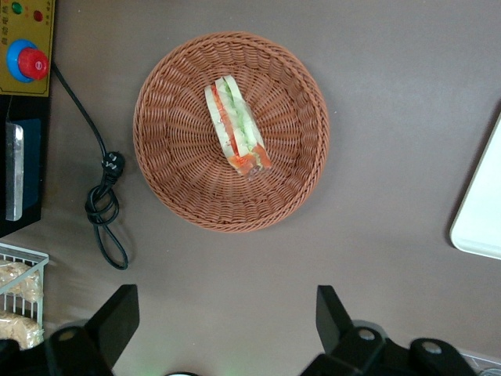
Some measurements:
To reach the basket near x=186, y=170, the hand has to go left.
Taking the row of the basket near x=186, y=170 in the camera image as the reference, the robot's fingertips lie below it.
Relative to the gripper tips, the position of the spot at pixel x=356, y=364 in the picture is lower.
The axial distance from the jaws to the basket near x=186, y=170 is 36.2 cm.
